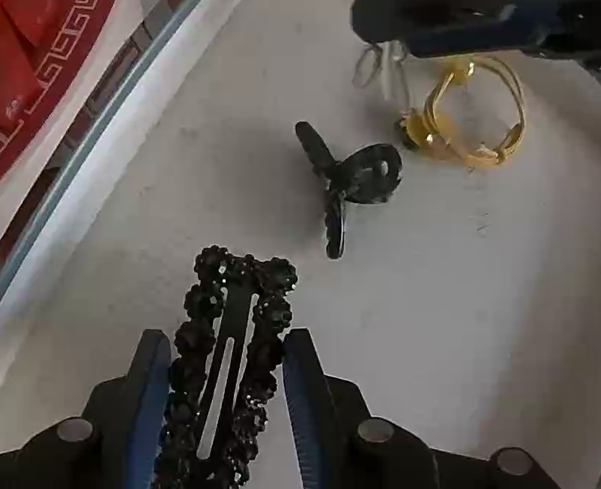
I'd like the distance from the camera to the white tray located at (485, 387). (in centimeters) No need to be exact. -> The depth is 15 cm.
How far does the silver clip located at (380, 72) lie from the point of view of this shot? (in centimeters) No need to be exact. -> Roughly 16 cm.
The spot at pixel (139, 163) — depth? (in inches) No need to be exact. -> It's 5 in away.
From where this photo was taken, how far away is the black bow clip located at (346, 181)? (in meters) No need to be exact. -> 0.13 m or so.
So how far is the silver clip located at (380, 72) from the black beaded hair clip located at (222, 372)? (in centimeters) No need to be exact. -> Somewhere around 12 cm.
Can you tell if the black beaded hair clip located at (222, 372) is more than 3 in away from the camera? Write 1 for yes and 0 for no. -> 1
